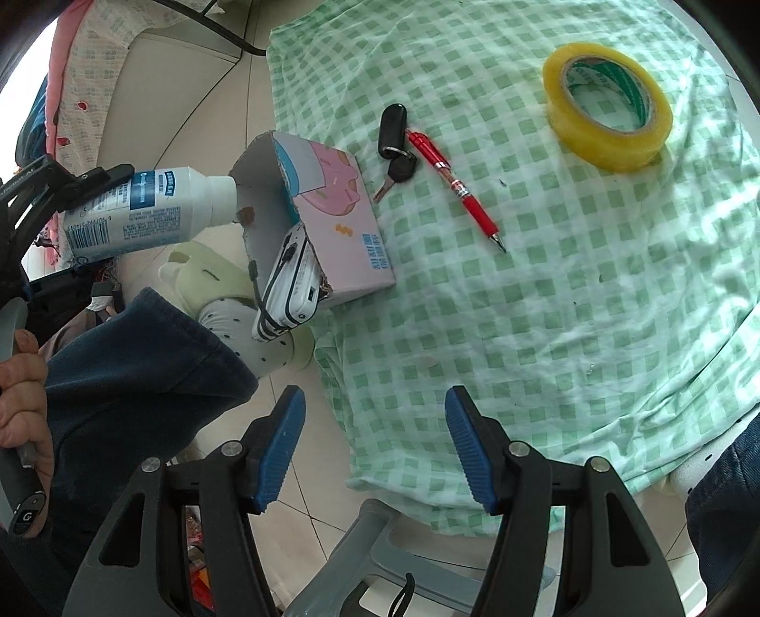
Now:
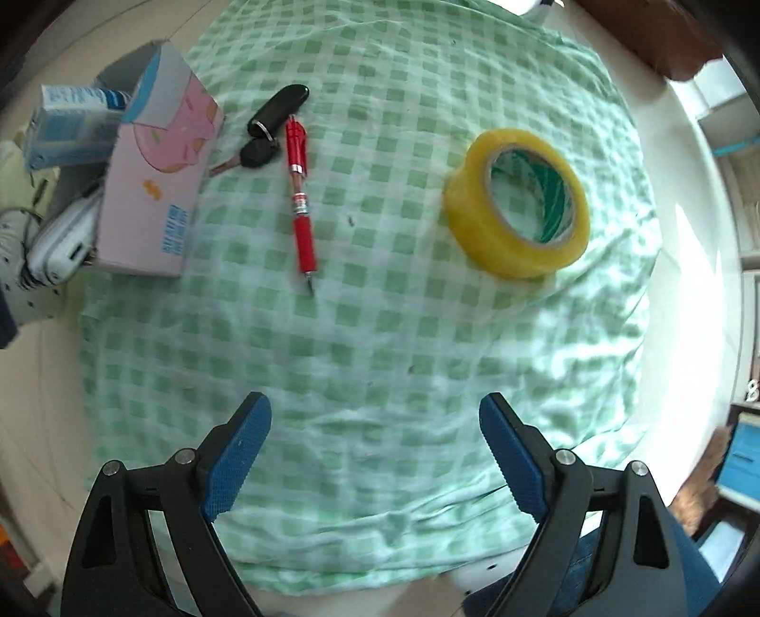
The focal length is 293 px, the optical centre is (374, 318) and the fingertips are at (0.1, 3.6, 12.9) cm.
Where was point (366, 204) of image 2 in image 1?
[505, 165]
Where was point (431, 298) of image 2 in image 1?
[589, 214]
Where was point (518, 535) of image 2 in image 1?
[725, 413]
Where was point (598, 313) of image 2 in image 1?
[717, 167]
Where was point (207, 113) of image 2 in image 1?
[342, 161]
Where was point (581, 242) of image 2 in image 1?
[665, 111]
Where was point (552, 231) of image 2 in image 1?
[643, 113]
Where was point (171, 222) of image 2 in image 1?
[369, 246]
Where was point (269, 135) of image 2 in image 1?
[402, 151]
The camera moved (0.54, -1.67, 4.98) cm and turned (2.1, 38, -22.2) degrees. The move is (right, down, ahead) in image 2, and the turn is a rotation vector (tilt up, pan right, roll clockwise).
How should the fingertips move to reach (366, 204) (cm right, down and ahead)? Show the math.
Same point in image 1: (505, 165)
Lens distortion: too large to triangulate
Estimated depth ≈ 20.5 cm
Right of the camera ≈ -0.6 cm
Down from the camera ≈ -8.4 cm
Offset = (right, down, depth) − fingertips = (-0.6, -8.4, 20.5) − (0.1, 3.6, 12.9) = (-0.7, -12.0, 7.6) cm
Would the fingertips close on that exact spot? no
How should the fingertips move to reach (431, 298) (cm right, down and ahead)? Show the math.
Same point in image 1: (589, 214)
Lens distortion: too large to triangulate
Estimated depth ≈ 21.0 cm
Right of the camera = (x − centre x) × depth ÷ focal length = (431 − 374) × 21.0 ÷ 293 = 4.1 cm
Down from the camera = (y − centre y) × depth ÷ focal length = (298 − 318) × 21.0 ÷ 293 = -1.4 cm
Offset = (right, down, depth) − fingertips = (4.1, -1.4, 21.0) − (0.1, 3.6, 12.9) = (4.0, -5.0, 8.1) cm
Would the fingertips close on that exact spot? no
